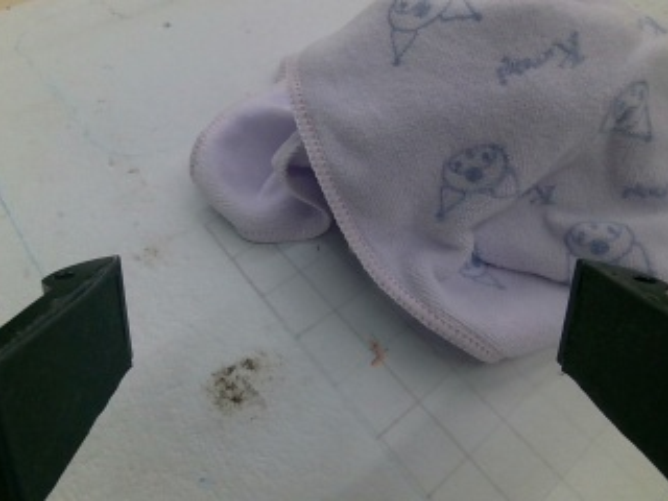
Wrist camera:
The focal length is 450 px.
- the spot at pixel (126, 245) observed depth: 19.9 centimetres
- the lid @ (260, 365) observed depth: not in frame
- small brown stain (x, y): (236, 380)
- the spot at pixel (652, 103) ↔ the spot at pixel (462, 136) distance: 6.5 centimetres
